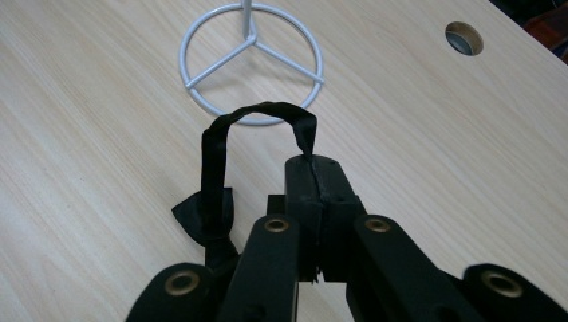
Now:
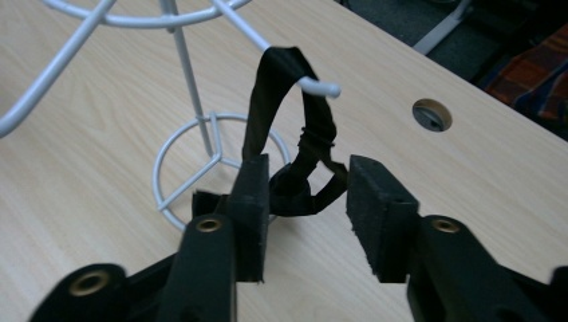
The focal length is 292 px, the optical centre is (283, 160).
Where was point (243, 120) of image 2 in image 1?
[274, 14]
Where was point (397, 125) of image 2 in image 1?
[429, 43]
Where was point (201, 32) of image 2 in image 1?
out of view
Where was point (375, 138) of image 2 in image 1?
[407, 52]
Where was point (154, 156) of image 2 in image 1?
[180, 37]
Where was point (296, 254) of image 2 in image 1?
[323, 147]
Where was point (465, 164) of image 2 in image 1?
[490, 88]
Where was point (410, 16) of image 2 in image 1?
out of view
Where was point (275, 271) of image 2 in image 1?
hidden
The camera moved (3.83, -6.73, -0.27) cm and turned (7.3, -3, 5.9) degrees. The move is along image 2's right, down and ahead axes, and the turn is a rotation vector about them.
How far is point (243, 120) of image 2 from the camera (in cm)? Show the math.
In image 1: (274, 14)
Lens distortion: small
With the camera's turn undone = (274, 14) rotated by (-7.3, 3, -5.9) degrees = (277, 59)
Disparity in y = 59 - 120 = -61 px
Pixels from centre = 59 - 160 = -101 px
Depth = (focal length * move down - pixels from centre * move ahead) / disparity = (292 * (-6.73) - (-101) * (-0.27)) / (-61) = (-1965.16 - 27.27) / (-61) = -1992.43 / (-61) = 32.7 cm
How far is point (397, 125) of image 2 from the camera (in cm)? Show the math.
In image 1: (429, 43)
Lens distortion: small
With the camera's turn undone = (429, 43) rotated by (-7.3, 3, -5.9) degrees = (431, 67)
Disparity in y = 67 - 125 = -58 px
Pixels from centre = 67 - 160 = -93 px
Depth = (focal length * move down - pixels from centre * move ahead) / disparity = (292 * (-6.73) - (-93) * (-0.27)) / (-58) = (-1965.16 - 25.11) / (-58) = -1990.27 / (-58) = 34.3 cm
